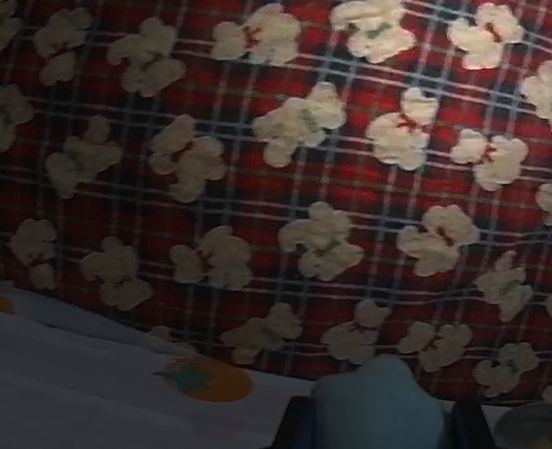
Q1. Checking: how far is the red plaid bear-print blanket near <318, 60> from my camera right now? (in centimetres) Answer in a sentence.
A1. The camera is separated from the red plaid bear-print blanket near <318, 60> by 43.2 centimetres.

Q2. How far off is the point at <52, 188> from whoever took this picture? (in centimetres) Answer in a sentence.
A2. The point at <52, 188> appears at a camera distance of 44.8 centimetres.

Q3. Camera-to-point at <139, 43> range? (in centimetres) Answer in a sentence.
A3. The point at <139, 43> lies at roughly 43.0 centimetres from the camera.

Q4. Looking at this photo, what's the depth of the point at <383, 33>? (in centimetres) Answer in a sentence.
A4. The distance between the camera and the point at <383, 33> comes out to 42.6 centimetres.

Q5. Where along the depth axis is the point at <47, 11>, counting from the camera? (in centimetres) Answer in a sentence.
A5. From the viewpoint of this photo, the point at <47, 11> is 42.8 centimetres away.

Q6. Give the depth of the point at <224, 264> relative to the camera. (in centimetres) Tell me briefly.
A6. The depth of the point at <224, 264> is 46.4 centimetres.

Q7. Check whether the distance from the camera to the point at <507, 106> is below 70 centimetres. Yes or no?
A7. yes

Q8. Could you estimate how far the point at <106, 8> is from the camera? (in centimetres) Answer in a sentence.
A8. Judging by eye, the point at <106, 8> is 42.7 centimetres from the camera.

